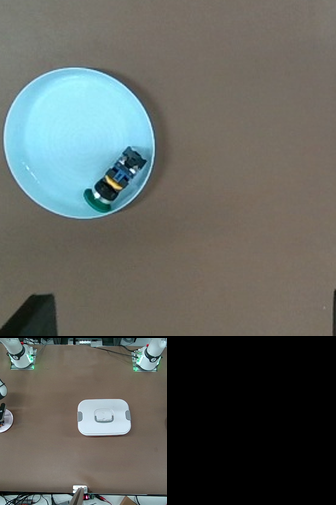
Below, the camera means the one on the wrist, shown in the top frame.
- the blue plate seen at x=68, y=131 - width (cm): 19
